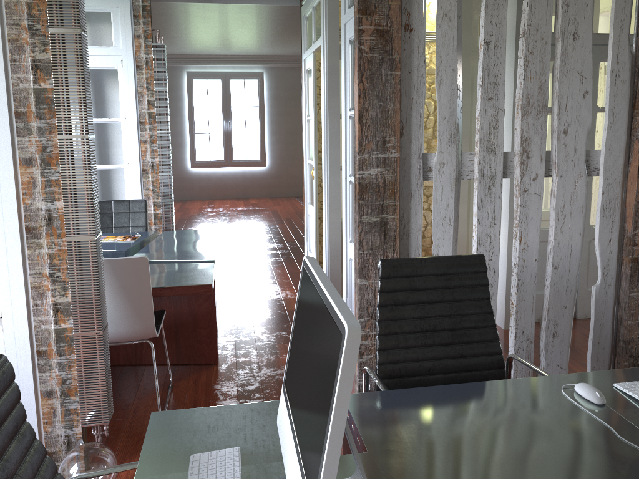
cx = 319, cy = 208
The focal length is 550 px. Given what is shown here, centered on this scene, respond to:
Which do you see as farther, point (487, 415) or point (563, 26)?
point (563, 26)

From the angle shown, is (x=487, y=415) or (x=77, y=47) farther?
(x=77, y=47)

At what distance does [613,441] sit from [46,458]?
137 centimetres

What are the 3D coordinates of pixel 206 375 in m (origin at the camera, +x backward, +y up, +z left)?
(-3.42, -1.03, 0.70)

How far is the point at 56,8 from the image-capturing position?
6.76 feet

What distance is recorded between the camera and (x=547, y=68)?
2.38 meters

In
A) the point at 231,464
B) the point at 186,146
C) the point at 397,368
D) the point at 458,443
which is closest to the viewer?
the point at 231,464

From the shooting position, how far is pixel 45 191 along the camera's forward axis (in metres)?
2.16

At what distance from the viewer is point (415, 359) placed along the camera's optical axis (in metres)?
2.01

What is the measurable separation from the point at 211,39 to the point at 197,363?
7052 mm

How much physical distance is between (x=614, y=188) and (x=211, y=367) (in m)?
2.53

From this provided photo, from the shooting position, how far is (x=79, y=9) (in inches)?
81.6

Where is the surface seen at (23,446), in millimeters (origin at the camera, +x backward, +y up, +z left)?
(-1209, -522, 648)

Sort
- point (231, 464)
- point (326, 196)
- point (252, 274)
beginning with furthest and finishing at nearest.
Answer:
1. point (252, 274)
2. point (326, 196)
3. point (231, 464)

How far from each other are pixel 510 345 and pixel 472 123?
2712 mm

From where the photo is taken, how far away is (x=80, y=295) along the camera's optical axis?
221 centimetres

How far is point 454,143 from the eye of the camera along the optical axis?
236 centimetres

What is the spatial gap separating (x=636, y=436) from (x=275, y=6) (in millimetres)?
6434

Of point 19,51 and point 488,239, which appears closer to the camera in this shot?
point 19,51

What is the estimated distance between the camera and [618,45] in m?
2.42

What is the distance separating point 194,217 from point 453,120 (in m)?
7.67

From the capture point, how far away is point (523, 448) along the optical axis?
134 centimetres

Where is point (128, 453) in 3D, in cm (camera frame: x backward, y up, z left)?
(-261, -115, 90)
